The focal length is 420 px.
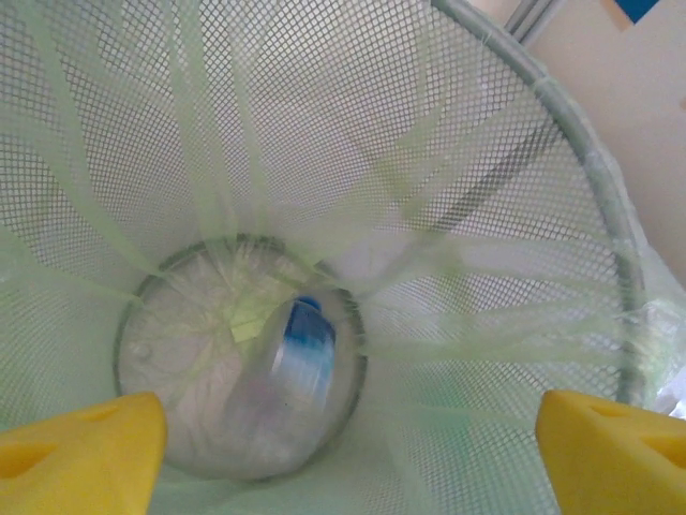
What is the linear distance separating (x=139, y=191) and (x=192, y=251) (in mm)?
115

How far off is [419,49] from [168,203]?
0.632 ft

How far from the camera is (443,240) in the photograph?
0.263 meters

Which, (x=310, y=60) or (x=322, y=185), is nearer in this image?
(x=310, y=60)

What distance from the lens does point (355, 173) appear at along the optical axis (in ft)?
0.959

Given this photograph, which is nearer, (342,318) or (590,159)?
(590,159)

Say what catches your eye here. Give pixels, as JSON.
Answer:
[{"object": "mesh wall", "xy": [429, 161]}, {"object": "blue label", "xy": [292, 370]}]

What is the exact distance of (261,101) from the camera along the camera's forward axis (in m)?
0.249

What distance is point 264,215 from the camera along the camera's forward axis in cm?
35.7

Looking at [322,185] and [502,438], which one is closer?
[502,438]

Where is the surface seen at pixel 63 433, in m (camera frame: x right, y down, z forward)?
(-0.049, 0.031, 0.073)

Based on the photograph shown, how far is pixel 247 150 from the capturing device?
286mm

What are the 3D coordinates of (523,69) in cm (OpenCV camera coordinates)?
(8.1, -8.4, 18.7)

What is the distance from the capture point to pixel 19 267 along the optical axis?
186 millimetres

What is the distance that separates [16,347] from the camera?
191 millimetres

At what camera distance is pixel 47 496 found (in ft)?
0.197

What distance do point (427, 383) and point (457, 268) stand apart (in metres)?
0.076

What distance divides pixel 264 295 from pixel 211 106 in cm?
19.2
